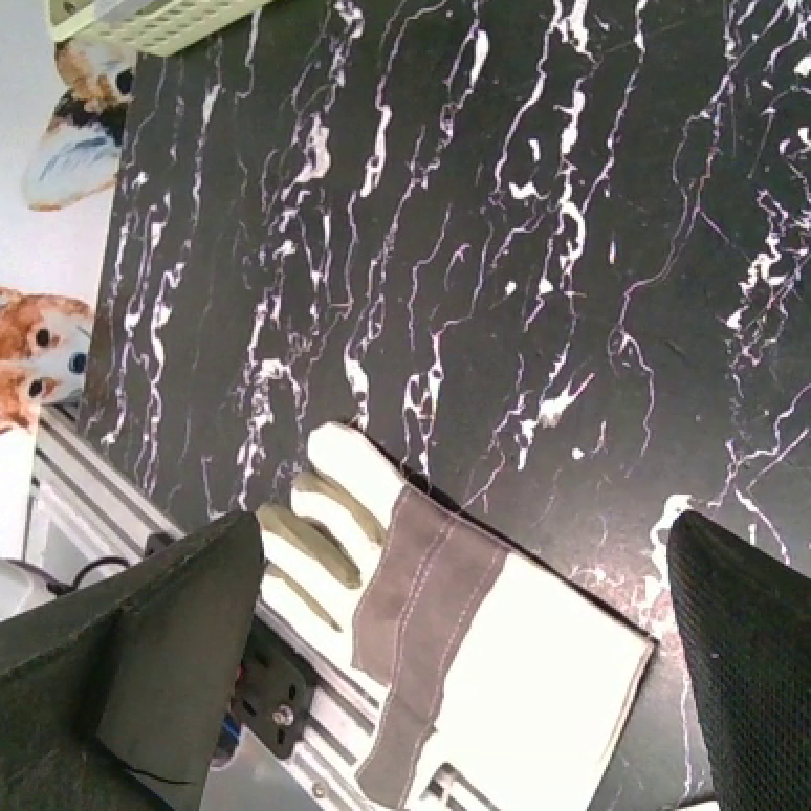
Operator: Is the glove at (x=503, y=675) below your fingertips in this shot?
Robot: yes
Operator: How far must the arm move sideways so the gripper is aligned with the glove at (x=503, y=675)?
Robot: 15 mm to the right
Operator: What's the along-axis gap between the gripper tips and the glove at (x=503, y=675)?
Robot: 89 mm
